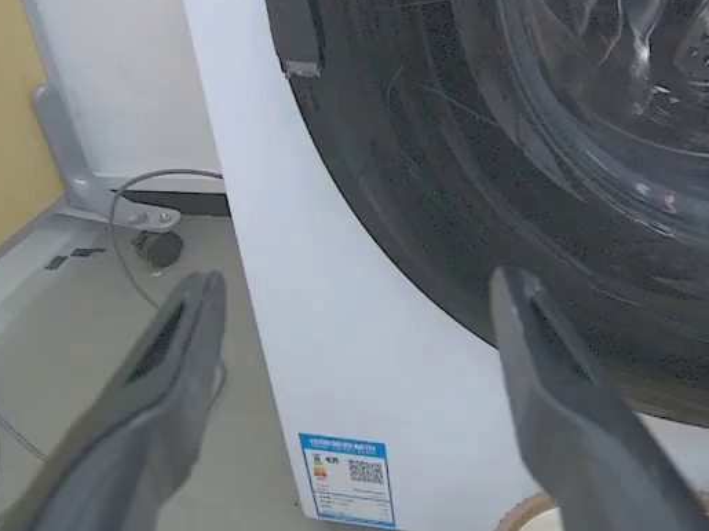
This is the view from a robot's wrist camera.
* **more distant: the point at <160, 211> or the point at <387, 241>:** The point at <160, 211>.
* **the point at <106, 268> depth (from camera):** 102.0 cm.
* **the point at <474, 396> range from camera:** 45.1 cm.
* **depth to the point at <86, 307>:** 94.7 cm.
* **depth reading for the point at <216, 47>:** 34.4 cm.
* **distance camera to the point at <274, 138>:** 36.8 cm.
